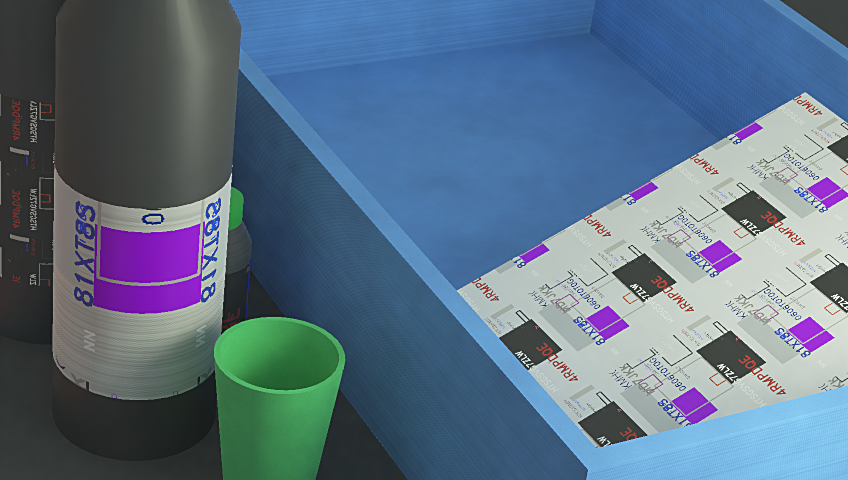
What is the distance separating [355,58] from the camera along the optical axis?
1399mm

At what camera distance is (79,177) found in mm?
910

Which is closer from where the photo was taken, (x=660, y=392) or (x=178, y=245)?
(x=178, y=245)

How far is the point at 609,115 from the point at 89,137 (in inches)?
22.31

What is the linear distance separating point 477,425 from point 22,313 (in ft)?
0.952

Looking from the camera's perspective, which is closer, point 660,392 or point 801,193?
point 660,392

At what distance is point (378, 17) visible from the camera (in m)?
1.389

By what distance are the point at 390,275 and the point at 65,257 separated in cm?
16.6

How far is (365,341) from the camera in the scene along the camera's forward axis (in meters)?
1.021

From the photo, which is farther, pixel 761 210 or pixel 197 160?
pixel 761 210

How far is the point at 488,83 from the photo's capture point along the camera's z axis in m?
1.399

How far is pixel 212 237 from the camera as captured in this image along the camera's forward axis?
0.942 m

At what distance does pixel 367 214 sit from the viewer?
0.995m

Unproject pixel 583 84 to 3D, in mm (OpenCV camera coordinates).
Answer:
(119, -116, 1415)

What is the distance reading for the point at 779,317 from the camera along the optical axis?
1.023 m

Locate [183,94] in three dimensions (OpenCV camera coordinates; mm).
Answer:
(-112, -68, 881)

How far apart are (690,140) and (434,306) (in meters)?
0.469
